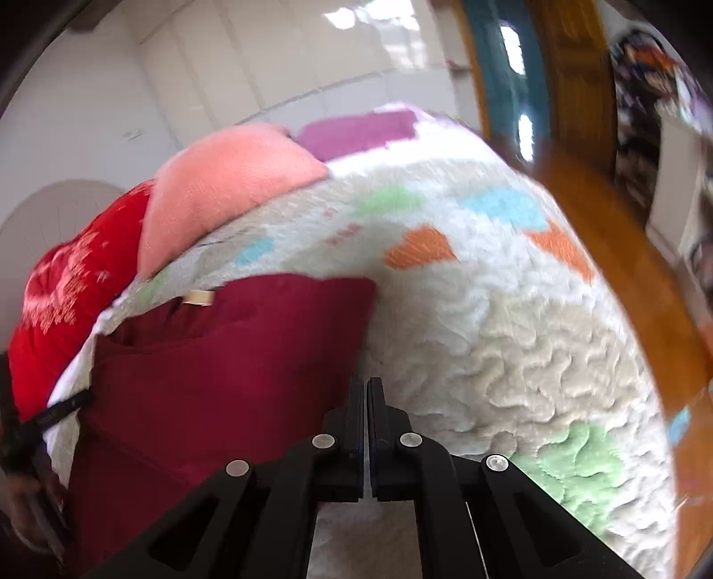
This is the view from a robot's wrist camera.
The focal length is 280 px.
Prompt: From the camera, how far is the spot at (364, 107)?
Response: 1403 mm

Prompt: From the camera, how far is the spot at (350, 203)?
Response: 331 mm

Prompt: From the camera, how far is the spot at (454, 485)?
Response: 57 mm

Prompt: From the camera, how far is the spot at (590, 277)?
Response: 160 mm

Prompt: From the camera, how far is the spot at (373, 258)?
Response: 235 mm

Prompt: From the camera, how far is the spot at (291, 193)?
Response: 432 mm

